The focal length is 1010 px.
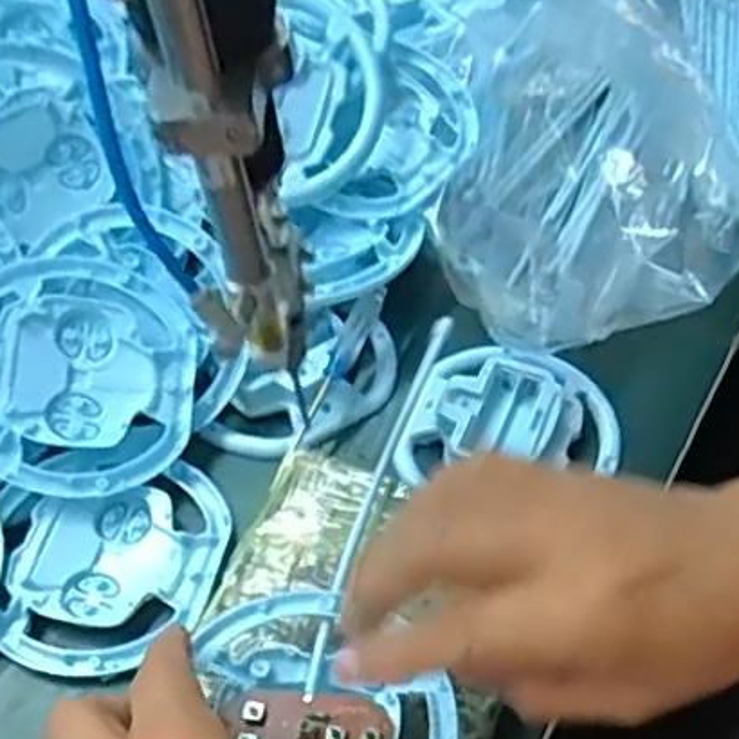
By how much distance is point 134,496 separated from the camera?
45.1cm

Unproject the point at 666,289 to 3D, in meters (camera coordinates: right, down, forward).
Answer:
(0.154, -0.040, 0.517)

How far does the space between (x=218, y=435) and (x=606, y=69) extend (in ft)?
0.98

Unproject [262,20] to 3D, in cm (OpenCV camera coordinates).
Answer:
(-2.6, -9.0, 29.5)

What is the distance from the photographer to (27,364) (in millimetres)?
455

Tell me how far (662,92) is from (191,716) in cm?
44.2

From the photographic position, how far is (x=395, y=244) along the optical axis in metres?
0.51

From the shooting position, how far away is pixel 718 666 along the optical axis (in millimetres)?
279

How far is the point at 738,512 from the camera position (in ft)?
0.96

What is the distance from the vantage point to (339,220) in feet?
1.67

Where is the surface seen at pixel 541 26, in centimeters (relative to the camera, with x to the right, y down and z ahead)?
(10.1, -19.0, 60.3)

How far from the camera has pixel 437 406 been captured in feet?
1.51

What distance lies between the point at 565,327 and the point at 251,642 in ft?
0.74

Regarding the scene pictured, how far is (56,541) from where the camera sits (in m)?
0.44

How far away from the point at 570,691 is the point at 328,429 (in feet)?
0.73

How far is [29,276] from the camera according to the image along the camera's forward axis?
18.49 inches

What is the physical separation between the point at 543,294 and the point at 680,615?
10.19 inches
